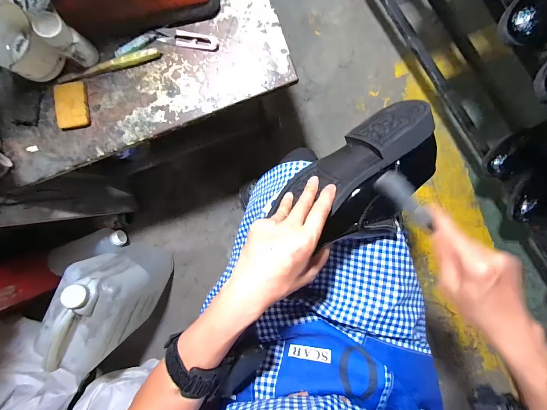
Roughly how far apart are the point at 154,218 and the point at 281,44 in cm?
64.6

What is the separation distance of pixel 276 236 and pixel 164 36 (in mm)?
392

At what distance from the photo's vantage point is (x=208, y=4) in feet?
1.34

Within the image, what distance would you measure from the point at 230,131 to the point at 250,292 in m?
0.62

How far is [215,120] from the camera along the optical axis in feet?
2.52

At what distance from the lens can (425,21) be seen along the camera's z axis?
77.4cm

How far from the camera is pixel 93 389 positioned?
2.367 ft

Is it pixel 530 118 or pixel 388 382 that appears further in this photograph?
pixel 530 118

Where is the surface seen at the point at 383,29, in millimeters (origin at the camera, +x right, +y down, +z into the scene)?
(321, -512, 778)

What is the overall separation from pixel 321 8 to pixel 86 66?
2.209ft

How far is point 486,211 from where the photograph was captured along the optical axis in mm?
809

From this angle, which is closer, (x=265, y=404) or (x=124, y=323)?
(x=265, y=404)

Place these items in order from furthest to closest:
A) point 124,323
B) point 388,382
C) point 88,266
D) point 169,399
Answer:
point 124,323 → point 88,266 → point 388,382 → point 169,399

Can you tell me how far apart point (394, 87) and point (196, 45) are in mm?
616

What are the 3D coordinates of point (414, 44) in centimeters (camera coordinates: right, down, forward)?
(35.0, -39.8, 66.3)

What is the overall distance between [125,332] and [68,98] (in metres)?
0.55

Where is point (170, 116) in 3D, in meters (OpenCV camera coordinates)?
(-0.171, -0.146, 0.437)

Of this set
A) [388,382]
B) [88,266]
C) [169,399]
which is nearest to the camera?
[169,399]

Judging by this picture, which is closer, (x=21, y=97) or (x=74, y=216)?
(x=21, y=97)

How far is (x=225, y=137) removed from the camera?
793 mm

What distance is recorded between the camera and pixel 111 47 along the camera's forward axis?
1.453 feet

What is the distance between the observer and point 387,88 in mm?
793

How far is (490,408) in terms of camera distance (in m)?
0.28
